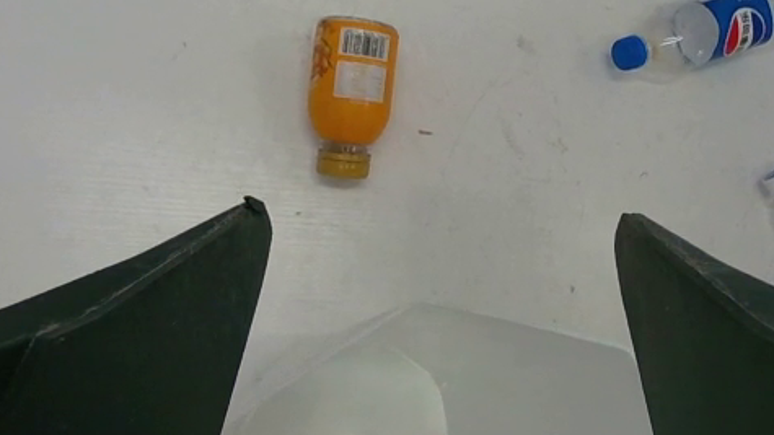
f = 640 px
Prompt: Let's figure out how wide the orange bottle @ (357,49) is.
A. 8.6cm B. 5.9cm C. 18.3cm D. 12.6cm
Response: B

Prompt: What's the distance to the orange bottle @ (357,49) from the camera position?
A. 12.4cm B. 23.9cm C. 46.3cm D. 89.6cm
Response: C

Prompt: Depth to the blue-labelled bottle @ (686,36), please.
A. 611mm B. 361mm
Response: A

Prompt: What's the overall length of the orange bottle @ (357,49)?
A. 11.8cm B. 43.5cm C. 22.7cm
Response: A

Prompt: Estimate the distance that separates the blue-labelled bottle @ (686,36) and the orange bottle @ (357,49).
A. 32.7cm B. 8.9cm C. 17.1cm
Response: A

